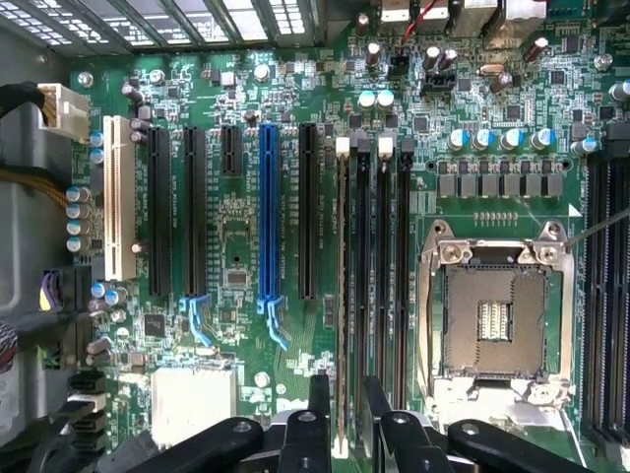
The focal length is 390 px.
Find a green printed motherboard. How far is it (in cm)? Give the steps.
Position in the image: (350, 214)
Edge pixels: (92, 246), (584, 241)
Size in the image = sqrt((584 - 92)^2 + (246 - 241)^2) = 492 px
Real size ≈ 26.3 cm
Distance from the camera = focal length * real size / size in the image = 390 * 26.3 / 492 = 20.8 cm
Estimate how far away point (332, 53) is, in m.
0.203
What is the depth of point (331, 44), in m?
0.203
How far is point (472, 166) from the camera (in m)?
0.198
